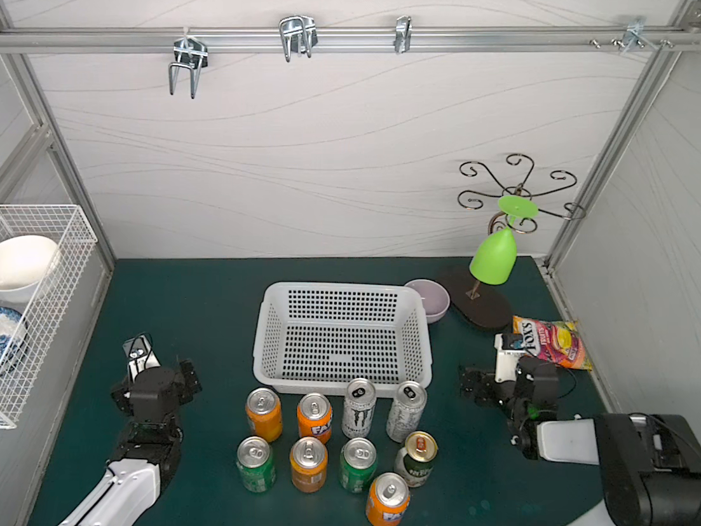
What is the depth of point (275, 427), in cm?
88.6
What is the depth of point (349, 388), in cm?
83.9
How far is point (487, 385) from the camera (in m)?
0.882
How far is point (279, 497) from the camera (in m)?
0.872
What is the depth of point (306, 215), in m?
1.160
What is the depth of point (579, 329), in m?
1.174
